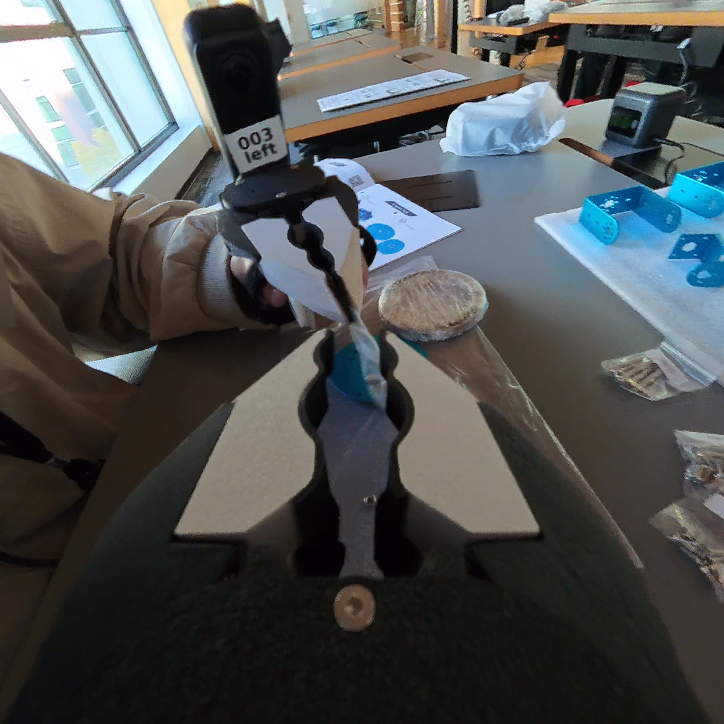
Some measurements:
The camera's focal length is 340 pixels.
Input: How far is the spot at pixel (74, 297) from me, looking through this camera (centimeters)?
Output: approximately 35.8 centimeters
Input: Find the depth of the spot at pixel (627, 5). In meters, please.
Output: approximately 1.451 meters
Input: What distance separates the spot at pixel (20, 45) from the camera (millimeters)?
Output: approximately 2208 millimeters
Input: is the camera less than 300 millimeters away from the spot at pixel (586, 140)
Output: no
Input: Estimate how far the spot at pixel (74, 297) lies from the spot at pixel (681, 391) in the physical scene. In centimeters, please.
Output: approximately 52.8 centimeters
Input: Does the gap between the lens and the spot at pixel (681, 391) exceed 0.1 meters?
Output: yes
